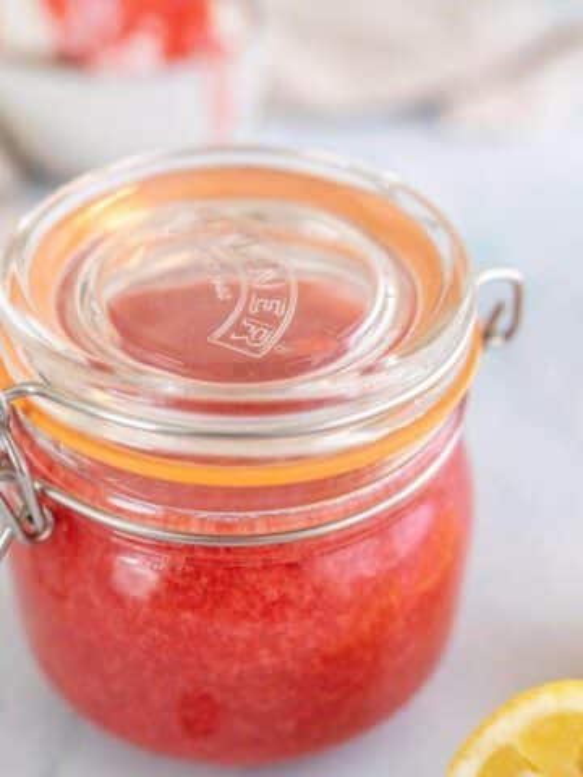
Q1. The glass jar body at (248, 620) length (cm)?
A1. Around 9.0 centimeters, longest side.

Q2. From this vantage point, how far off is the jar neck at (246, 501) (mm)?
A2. 406 millimeters from the camera.

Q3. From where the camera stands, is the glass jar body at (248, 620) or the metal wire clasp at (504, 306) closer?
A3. Going with the glass jar body.

